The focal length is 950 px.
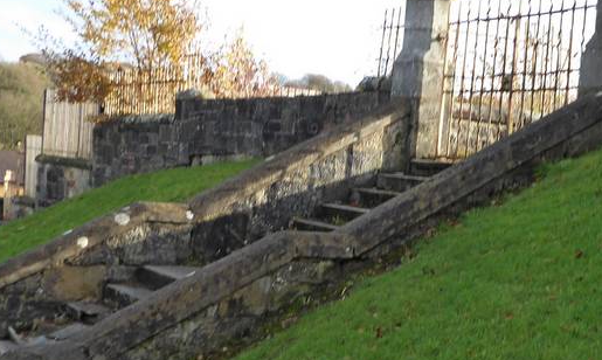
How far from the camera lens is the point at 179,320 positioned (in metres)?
7.46

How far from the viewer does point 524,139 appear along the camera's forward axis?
912 cm

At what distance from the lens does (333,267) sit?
8189 millimetres

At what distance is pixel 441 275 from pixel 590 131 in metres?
3.14

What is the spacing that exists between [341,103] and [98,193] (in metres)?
6.56

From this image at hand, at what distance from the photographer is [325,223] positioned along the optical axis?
33.2 feet

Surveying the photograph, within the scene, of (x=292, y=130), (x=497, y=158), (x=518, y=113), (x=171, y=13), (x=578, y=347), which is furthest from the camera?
(x=171, y=13)

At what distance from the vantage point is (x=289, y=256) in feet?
26.0

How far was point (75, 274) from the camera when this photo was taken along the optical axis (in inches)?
393

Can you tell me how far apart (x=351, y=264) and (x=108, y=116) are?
1333 cm

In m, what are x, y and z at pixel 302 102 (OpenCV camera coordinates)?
(0.02, -1.12, 13.93)

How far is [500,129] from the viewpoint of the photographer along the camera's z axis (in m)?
11.5

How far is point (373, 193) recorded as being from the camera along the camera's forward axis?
34.6 feet

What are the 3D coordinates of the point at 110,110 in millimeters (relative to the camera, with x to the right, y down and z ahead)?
(-4184, -1519, 21530)

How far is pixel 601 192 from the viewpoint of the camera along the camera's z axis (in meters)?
7.74

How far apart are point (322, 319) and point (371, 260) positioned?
1.19 meters

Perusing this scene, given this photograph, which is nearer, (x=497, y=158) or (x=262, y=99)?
(x=497, y=158)

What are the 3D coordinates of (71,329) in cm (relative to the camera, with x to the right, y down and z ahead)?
(-203, 133, 858)

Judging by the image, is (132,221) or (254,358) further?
(132,221)

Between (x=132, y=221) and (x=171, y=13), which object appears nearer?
(x=132, y=221)

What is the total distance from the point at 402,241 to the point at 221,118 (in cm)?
799

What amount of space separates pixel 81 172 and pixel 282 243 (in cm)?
1438

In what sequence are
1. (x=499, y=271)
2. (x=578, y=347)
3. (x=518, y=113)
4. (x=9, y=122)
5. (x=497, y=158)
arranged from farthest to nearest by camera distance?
1. (x=9, y=122)
2. (x=518, y=113)
3. (x=497, y=158)
4. (x=499, y=271)
5. (x=578, y=347)
